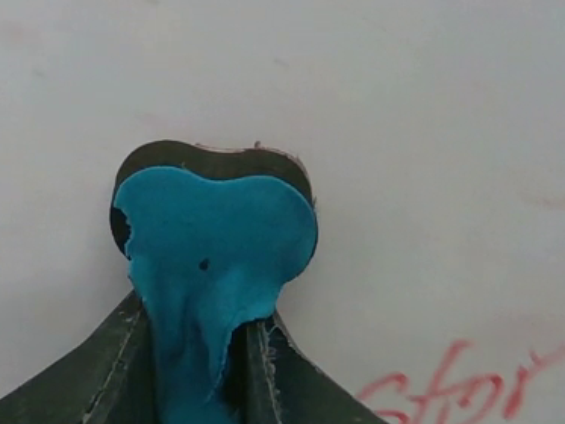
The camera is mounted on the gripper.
Question: By what amount is the surface at x=479, y=164 deeper than the small eraser block at pixel x=215, y=256? A rough figure will do. Reply in plain English.
Answer: The gap is 29 millimeters.

Question: Distance between the red handwritten word at pixel x=512, y=385 and the surface at x=147, y=100 please
A rough figure will do. Reply in plain English.
Answer: 124 millimeters or so.

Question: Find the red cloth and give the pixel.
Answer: The camera can't see the red cloth from here.

